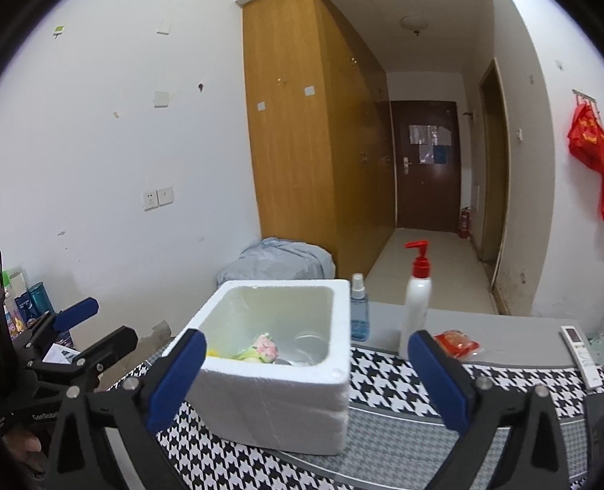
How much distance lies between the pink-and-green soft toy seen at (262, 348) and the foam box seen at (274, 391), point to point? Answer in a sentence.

The segment joining the pink-and-green soft toy seen at (262, 348) and the foam box seen at (274, 391) has a length of 0.12 m.

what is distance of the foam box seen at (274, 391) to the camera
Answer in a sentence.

The foam box seen at (274, 391) sits 0.17 m from the camera.

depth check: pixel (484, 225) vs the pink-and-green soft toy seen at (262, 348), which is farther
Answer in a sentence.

Of pixel (484, 225) and the pink-and-green soft toy seen at (262, 348), the one sitting further away is pixel (484, 225).

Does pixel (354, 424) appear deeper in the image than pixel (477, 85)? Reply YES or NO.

NO

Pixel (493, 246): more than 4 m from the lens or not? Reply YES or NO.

NO

